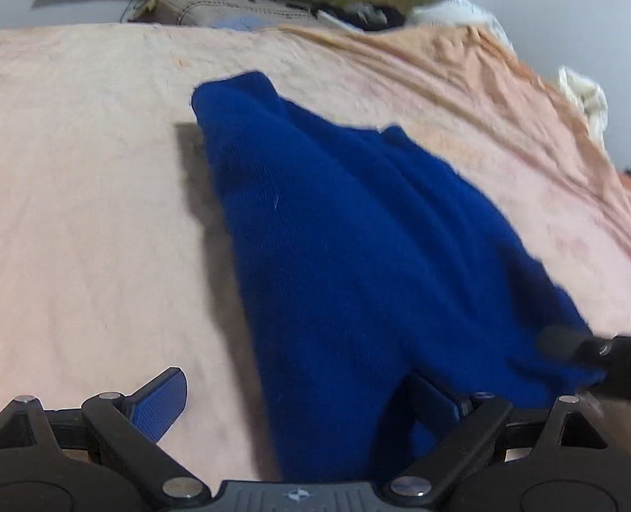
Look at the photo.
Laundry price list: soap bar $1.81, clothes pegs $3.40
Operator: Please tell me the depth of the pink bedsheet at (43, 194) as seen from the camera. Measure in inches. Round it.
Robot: I'd estimate 7 in.
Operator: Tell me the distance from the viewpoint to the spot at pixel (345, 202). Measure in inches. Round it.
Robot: That's 7 in.
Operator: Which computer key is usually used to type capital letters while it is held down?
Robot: The Shift key is held down to type capital letters.
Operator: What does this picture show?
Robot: A robot gripper is reaching towards a folded piece of blue cloth lying on a pale peach cover.
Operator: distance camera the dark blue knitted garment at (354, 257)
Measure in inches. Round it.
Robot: Roughly 7 in from the viewpoint.
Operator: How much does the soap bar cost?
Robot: The soap bar costs $1.81.
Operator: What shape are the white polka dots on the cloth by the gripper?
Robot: It has no polka dots; it's plain blue.
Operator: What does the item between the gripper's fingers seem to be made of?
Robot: Soft fabric
